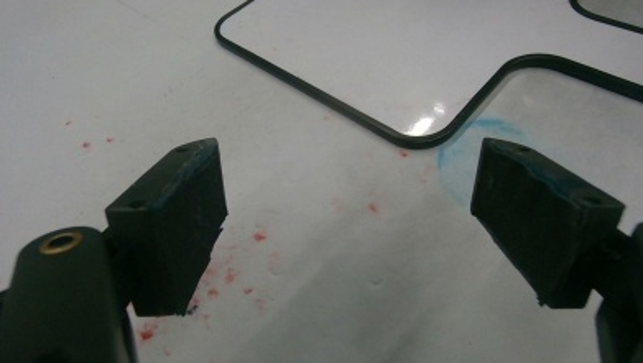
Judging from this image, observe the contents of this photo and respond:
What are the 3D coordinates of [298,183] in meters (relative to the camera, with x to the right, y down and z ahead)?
(-0.016, 0.001, 0.253)

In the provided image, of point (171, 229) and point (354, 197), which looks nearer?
point (171, 229)

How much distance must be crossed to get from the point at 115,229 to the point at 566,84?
1.131ft

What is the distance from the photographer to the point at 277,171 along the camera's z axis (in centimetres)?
26.1

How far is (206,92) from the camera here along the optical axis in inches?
12.28

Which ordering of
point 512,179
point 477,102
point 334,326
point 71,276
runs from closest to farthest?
point 71,276
point 512,179
point 334,326
point 477,102

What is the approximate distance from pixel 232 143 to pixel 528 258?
229 mm

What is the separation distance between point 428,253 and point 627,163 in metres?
0.166

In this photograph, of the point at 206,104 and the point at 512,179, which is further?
the point at 206,104

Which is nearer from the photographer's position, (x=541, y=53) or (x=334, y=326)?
(x=334, y=326)

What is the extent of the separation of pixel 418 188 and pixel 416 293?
0.074 metres

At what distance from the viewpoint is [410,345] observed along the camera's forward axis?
187mm

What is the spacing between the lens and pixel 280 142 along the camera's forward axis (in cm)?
27.7

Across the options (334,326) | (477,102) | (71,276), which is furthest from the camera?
(477,102)

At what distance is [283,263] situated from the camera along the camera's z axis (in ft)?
0.725

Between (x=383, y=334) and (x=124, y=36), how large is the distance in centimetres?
36.8

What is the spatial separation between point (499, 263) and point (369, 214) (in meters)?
0.084

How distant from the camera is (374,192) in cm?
24.5

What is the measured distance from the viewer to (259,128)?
0.286m

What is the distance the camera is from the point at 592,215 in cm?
7.4

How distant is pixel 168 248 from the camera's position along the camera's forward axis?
0.272ft

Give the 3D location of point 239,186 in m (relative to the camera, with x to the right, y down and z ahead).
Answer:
(-0.058, 0.004, 0.256)

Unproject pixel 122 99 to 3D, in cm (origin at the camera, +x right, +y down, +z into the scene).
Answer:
(-17.3, -7.1, 31.3)
